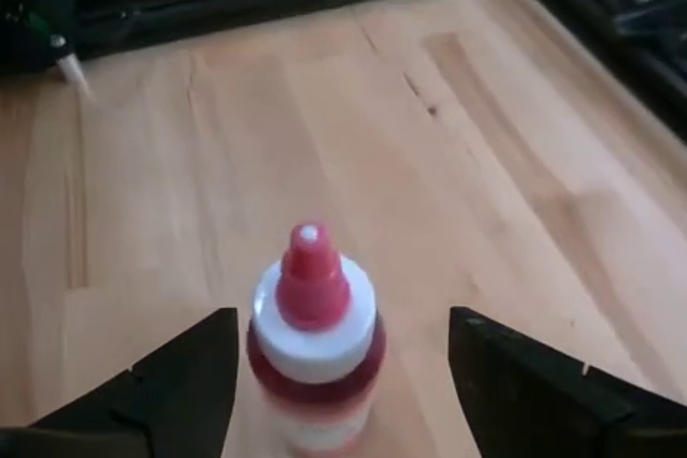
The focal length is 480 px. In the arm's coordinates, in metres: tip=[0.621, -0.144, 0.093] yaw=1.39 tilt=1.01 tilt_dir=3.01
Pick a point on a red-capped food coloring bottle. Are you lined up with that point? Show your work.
Red-capped food coloring bottle: at (317, 340)
Spot straight below the gripper: (349, 325)
Error right in the image ~ -0.008 m
Error up in the image ~ -0.009 m
Image right, in the arm's axes = (cos(yaw), sin(yaw)) = (cos(1.39), sin(1.39)) = (0.180, 0.984)
Image up, in the arm's axes = (-sin(yaw), cos(yaw)) = (-0.984, 0.180)
Move = error right * image right + error up * image up = -0.008 * (0.180, 0.984) + (-0.009) * (-0.984, 0.180) = (0.007, -0.009) m
Goal = tip + move = (0.621, -0.144) + (0.007, -0.009) = (0.628, -0.153) m
Distance to move = sqrt(0.007**2 + (-0.009)**2) = 0.011 m
Lined up (within 0.02 m)? 0.011 < 0.02, so yes
